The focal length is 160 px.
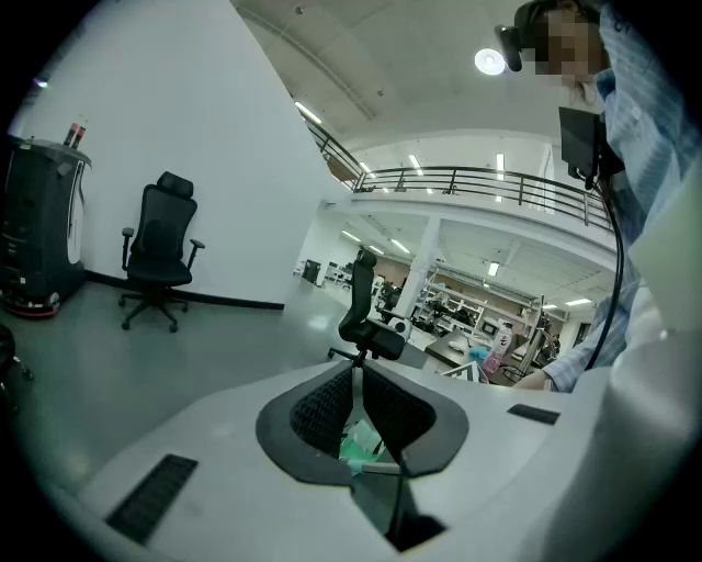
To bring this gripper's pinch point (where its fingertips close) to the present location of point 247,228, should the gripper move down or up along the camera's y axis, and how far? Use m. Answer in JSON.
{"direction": "up", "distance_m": 0.616}

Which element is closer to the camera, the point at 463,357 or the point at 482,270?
the point at 463,357

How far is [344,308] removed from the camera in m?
3.810

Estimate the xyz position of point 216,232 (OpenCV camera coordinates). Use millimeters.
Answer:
(-1394, -491, 1361)

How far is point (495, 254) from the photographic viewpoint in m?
3.193

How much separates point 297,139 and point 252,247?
1.386 m

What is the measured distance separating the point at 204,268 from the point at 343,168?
4.063 m

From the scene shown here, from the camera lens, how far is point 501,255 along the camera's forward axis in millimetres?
3089

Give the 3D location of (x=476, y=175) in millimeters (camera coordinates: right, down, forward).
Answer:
(2592, -2243, 2691)

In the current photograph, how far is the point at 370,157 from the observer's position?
624.7cm

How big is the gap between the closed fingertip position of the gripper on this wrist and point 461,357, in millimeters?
753

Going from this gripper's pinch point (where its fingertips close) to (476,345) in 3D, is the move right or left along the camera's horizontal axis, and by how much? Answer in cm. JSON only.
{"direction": "right", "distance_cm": 83.6}

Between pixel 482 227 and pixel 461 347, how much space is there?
105.69 inches

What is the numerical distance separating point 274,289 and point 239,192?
1227 mm

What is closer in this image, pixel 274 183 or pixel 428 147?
pixel 274 183

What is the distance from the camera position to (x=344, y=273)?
20.449 ft

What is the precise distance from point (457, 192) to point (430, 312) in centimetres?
247.9

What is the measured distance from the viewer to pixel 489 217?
218.4 cm

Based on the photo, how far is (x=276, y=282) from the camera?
2053mm

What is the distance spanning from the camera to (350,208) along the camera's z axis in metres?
4.226

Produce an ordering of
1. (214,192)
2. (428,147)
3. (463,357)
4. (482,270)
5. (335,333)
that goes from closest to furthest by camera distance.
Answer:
1. (463,357)
2. (214,192)
3. (335,333)
4. (482,270)
5. (428,147)

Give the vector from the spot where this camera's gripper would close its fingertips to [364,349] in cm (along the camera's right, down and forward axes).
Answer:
(7.2, 48.2, 111.6)

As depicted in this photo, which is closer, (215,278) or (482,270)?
(215,278)

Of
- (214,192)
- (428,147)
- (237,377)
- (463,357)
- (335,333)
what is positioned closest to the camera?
(463,357)

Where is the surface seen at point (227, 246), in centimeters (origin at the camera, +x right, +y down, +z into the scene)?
(-134.0, -36.2, 148.6)

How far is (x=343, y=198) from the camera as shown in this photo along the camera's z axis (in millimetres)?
4092

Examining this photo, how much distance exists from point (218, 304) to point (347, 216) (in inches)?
185.02
